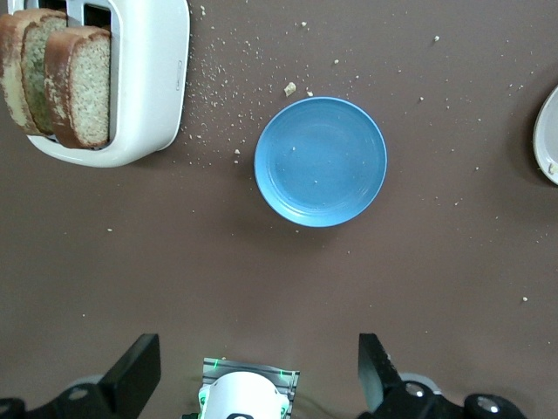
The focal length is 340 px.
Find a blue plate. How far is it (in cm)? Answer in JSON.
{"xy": [320, 163], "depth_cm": 52.2}
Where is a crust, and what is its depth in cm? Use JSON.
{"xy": [63, 43], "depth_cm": 26.6}
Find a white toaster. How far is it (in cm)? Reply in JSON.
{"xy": [150, 30], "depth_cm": 33.7}
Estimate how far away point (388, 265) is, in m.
0.59
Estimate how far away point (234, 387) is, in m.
0.65
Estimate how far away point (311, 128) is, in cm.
50.1
